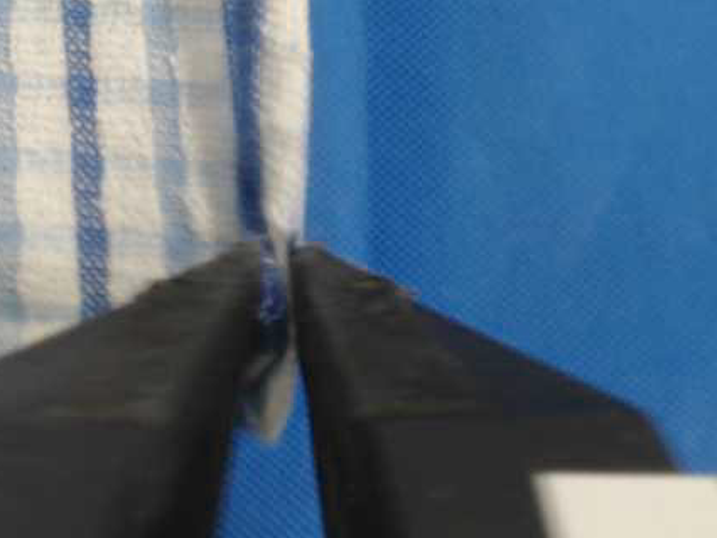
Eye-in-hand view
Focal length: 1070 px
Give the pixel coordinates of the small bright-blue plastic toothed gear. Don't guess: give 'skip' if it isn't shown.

skip

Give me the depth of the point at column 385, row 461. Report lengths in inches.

3.5 inches

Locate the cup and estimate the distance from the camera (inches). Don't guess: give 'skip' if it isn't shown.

skip

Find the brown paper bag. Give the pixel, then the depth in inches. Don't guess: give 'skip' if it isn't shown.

skip

